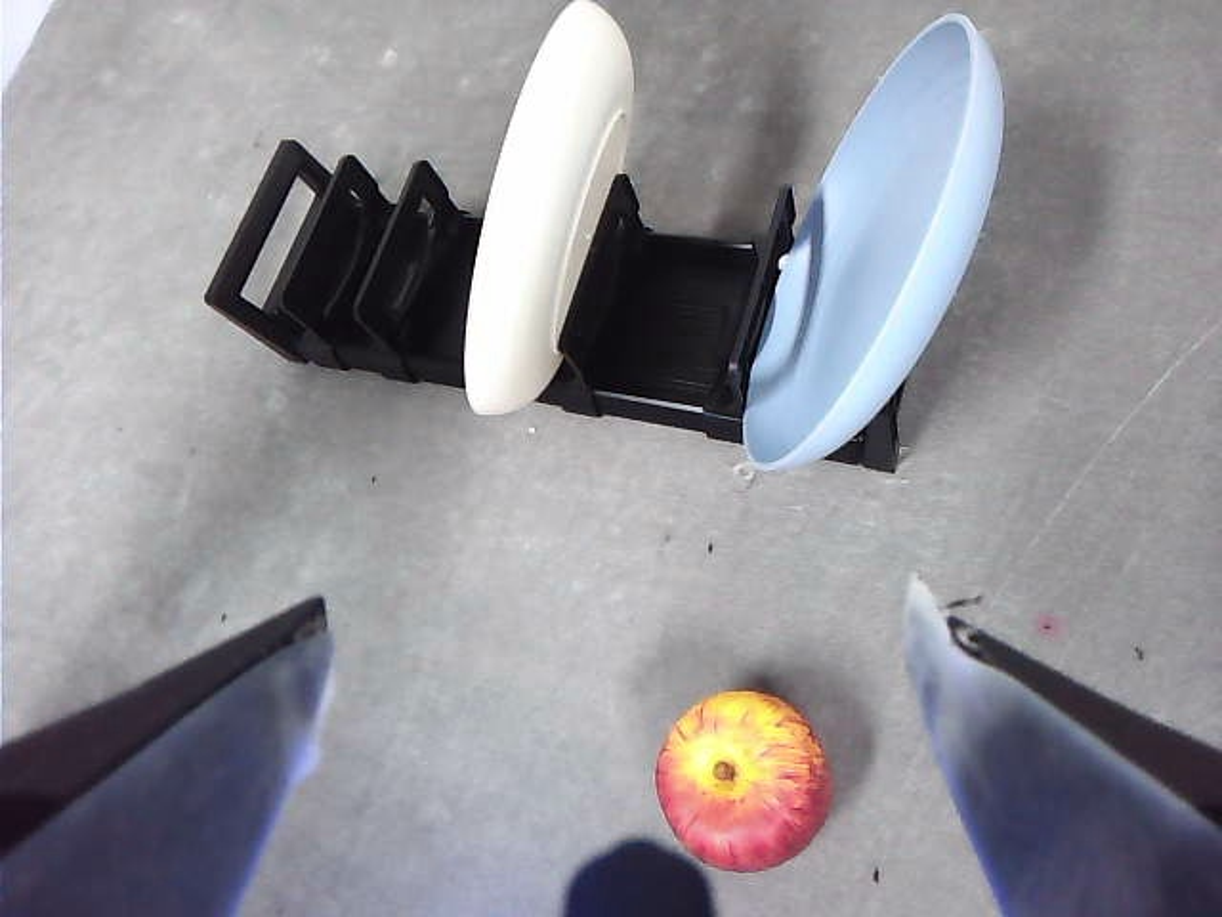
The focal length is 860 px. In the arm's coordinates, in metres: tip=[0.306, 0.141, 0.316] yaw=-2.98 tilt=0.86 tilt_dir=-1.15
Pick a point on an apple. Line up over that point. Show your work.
Apple: at (743, 780)
Where the gripper would land: (789, 775)
Offset right in the image ≈ -0.019 m
Offset up in the image ≈ -0.002 m
Image right, in the arm's axes = (cos(yaw), sin(yaw)) = (cos(-2.98), sin(-2.98)) = (-0.987, -0.161)
Image up, in the arm's axes = (-sin(yaw), cos(yaw)) = (0.161, -0.987)
Move = offset right × image right + offset up × image up = -0.019 × (-0.987, -0.161) + (-0.002) × (0.161, -0.987) = (0.018, 0.005) m
Target = tip + move = (0.306, 0.141) + (0.018, 0.005) = (0.324, 0.146) m
Length of the move = √(0.018² + 0.005²) = 0.019 m
Lined up already (within 0.02 m)? 0.019 < 0.02, so yes
